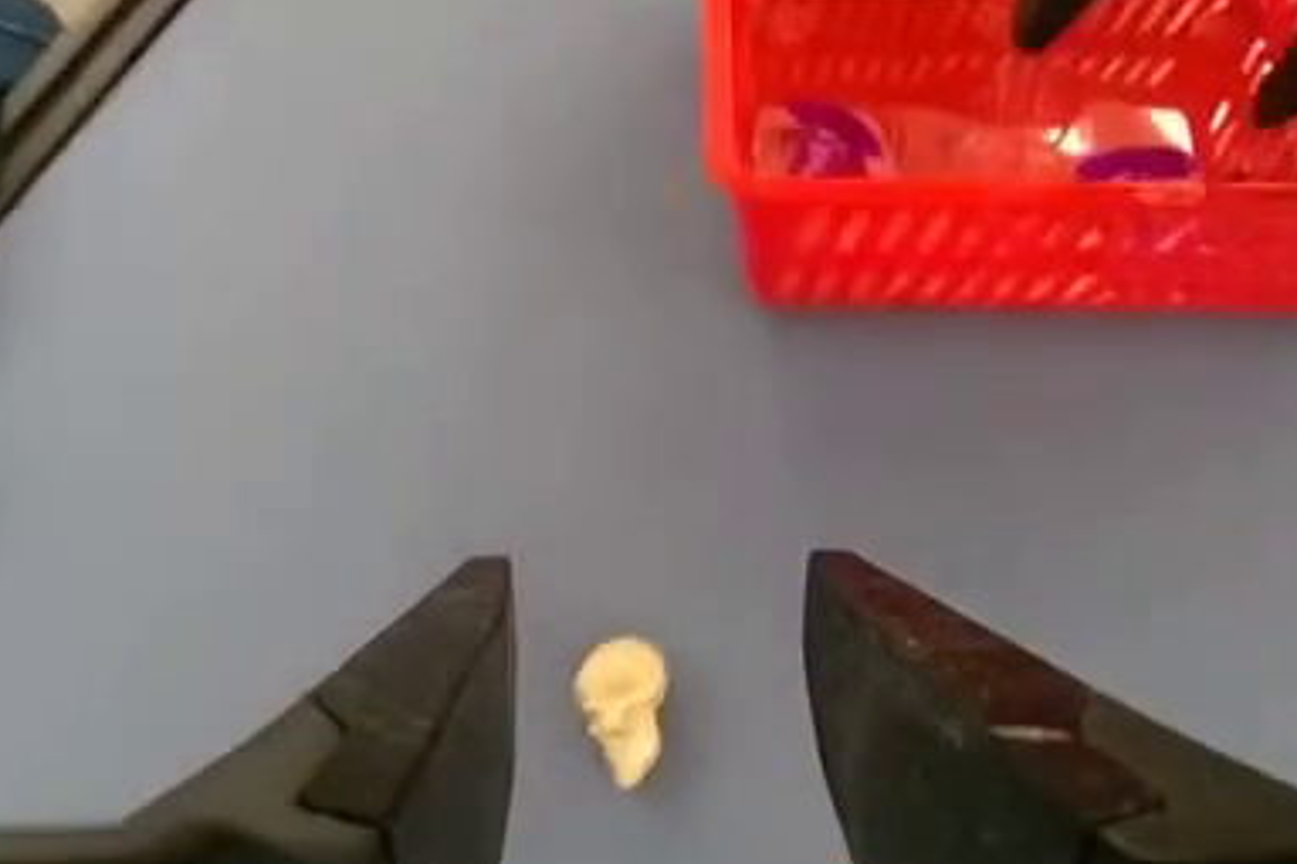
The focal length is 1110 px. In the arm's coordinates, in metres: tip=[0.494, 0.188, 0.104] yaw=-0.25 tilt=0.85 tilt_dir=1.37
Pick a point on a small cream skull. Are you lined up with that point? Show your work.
Small cream skull: at (624, 709)
Going straight down, the gripper lands at: (647, 801)
Gap right in the picture: about -0.004 m
Gap up in the picture: about 0.013 m
Picture right, in the arm's axes = (cos(yaw), sin(yaw)) = (cos(-0.25), sin(-0.25)) = (0.969, -0.247)
Picture up, in the arm's axes = (-sin(yaw), cos(yaw)) = (0.247, 0.969)
Move = gap right * picture right + gap up * picture up = -0.004 * (0.969, -0.247) + 0.013 * (0.247, 0.969) = (-0.001, 0.014) m
Target = tip + move = (0.494, 0.188) + (-0.001, 0.014) = (0.493, 0.202) m
Length of the move = sqrt((-0.001)^2 + 0.014^2) = 0.014 m
Lined up (within 0.02 m)? 0.014 < 0.02, so yes
